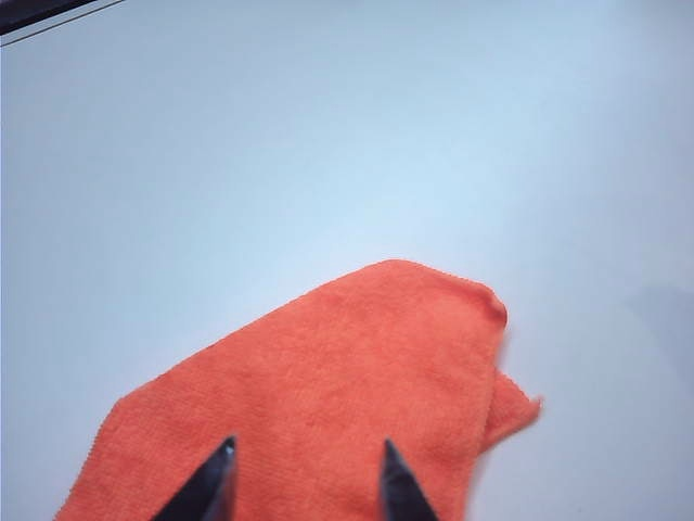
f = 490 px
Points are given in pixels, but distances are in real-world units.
> need distance pixel column 4, row 114 to pixel column 409, row 397
33.4cm
> Please determine how far apart pixel column 418, row 72 and pixel column 203, row 75 are.
15.8cm
> depth from camera for pixel column 203, row 75
36.3cm
> What depth would a depth sensor at the camera report for pixel column 427, row 190?
29.3cm
